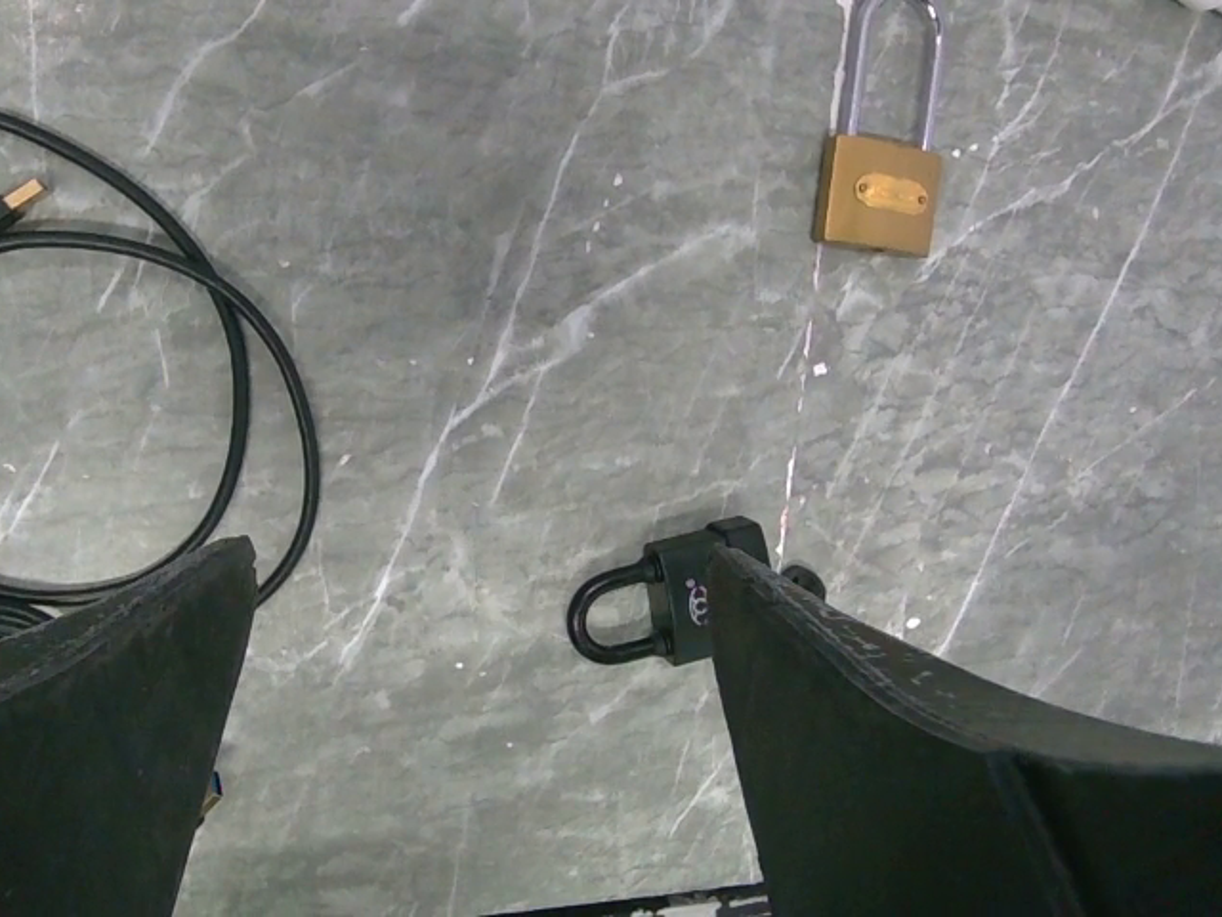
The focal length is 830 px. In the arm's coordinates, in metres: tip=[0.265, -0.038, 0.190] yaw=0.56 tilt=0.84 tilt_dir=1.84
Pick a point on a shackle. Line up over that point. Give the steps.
Shackle: at (927, 100)
Where the gripper would land: (352, 467)
Gap right in the picture ≈ 0.257 m
Gap up in the picture ≈ 0.165 m
Picture right, in the arm's axes = (cos(yaw), sin(yaw)) = (cos(0.56), sin(0.56)) = (0.847, 0.531)
Picture up, in the arm's axes = (-sin(yaw), cos(yaw)) = (-0.531, 0.847)
Move = gap right × picture right + gap up × picture up = 0.257 × (0.847, 0.531) + 0.165 × (-0.531, 0.847) = (0.130, 0.276) m
Target = tip + move = (0.265, -0.038) + (0.130, 0.276) = (0.395, 0.238) m
Length of the move = √(0.130² + 0.276²) = 0.305 m
Lined up already (within 0.02 m)? 0.305 ≥ 0.02, so no
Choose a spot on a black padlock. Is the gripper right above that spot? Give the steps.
Black padlock: at (667, 572)
Where the gripper would land: (352, 467)
Gap right in the picture ≈ 0.125 m
Gap up in the picture ≈ -0.043 m
Picture right, in the arm's axes = (cos(yaw), sin(yaw)) = (cos(0.56), sin(0.56)) = (0.847, 0.531)
Picture up, in the arm's axes = (-sin(yaw), cos(yaw)) = (-0.531, 0.847)
Move = gap right × picture right + gap up × picture up = 0.125 × (0.847, 0.531) + (-0.043) × (-0.531, 0.847) = (0.129, 0.030) m
Target = tip + move = (0.265, -0.038) + (0.129, 0.030) = (0.394, -0.008) m
Length of the move = √(0.129² + 0.030²) = 0.132 m
Lined up (within 0.02 m)? 0.132 ≥ 0.02, so no
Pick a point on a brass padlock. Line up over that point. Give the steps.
Brass padlock: at (881, 172)
Where the gripper would land: (352, 467)
Gap right in the picture ≈ 0.223 m
Gap up in the picture ≈ 0.126 m
Picture right, in the arm's axes = (cos(yaw), sin(yaw)) = (cos(0.56), sin(0.56)) = (0.847, 0.531)
Picture up, in the arm's axes = (-sin(yaw), cos(yaw)) = (-0.531, 0.847)
Move = gap right × picture right + gap up × picture up = 0.223 × (0.847, 0.531) + 0.126 × (-0.531, 0.847) = (0.122, 0.225) m
Target = tip + move = (0.265, -0.038) + (0.122, 0.225) = (0.387, 0.187) m
Length of the move = √(0.122² + 0.225²) = 0.256 m
Lined up already (within 0.02 m)? 0.256 ≥ 0.02, so no
